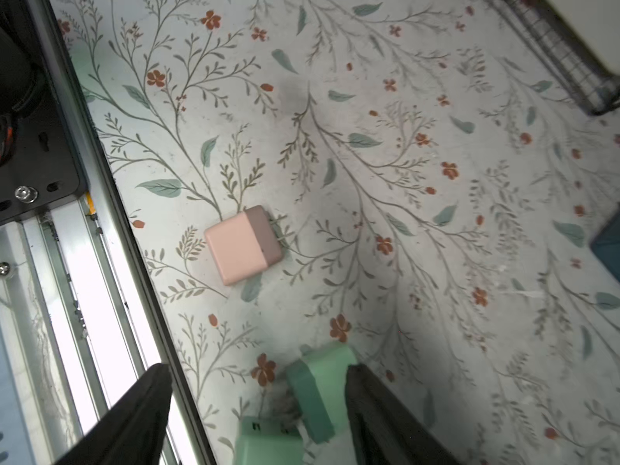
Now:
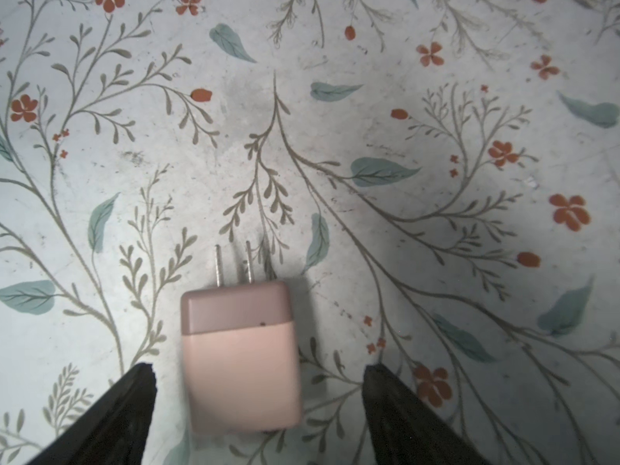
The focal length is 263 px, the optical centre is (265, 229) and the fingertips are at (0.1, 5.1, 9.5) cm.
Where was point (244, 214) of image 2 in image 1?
[291, 154]
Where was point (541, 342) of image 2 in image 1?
[434, 228]
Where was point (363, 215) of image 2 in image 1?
[353, 162]
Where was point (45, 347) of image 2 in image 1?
[176, 216]
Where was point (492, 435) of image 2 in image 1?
[410, 268]
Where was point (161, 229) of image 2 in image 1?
[244, 157]
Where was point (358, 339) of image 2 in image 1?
[350, 222]
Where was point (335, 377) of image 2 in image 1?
[337, 239]
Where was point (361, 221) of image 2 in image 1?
[352, 164]
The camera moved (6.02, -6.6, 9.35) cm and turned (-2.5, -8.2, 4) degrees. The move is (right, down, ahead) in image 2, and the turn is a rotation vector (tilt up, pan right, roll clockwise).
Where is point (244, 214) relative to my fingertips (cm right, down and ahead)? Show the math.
In image 1: (291, 154)
Lens distortion: small
Corrected for the turn = (291, 154) rotated by (2.5, 8.2, -4) degrees = (324, 136)
Shift in x = 324 - 244 = 80 px
Pixels from centre = 324 - 265 = 59 px
Depth = (focal length * move right - pixels from centre * move ahead) / shift = (263 * 6.02 - 59 * 9.35) / 80 = (1583.26 - 551.65) / 80 = 1031.61 / 80 = 12.9 cm
Right of the camera = (x - centre x) * depth / focal length = (244 - 265) * 12.9 / 263 = -1.0 cm
Down from the camera = (y - centre y) * depth / focal length = (214 - 229) * 12.9 / 263 = -0.7 cm
From the fingertips = (right, down, depth) - fingertips = (-1.0, -0.7, 12.9) - (0.1, 5.1, 9.5) = (-1.1, -5.8, 3.4) cm
Is that point where the fingertips would close? no
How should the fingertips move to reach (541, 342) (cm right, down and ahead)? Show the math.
In image 1: (434, 228)
Lens distortion: small
Corrected for the turn = (434, 228) rotated by (2.5, 8.2, -4) degrees = (492, 201)
Shift in y = 201 - 342 = -141 px
Pixels from centre = 201 - 229 = -28 px
Depth = (focal length * move down - pixels from centre * move ahead) / shift = (263 * (-6.6) - (-28) * 9.35) / (-141) = (-1735.8 - (-261.8)) / (-141) = -1474 / (-141) = 10.5 cm
Right of the camera ~ 11.1 cm
Down from the camera ~ 4.2 cm
From the fingertips = (right, down, depth) - fingertips = (11.1, 4.2, 10.5) - (0.1, 5.1, 9.5) = (11.0, -0.9, 1.0) cm
Is that point where the fingertips would close? no
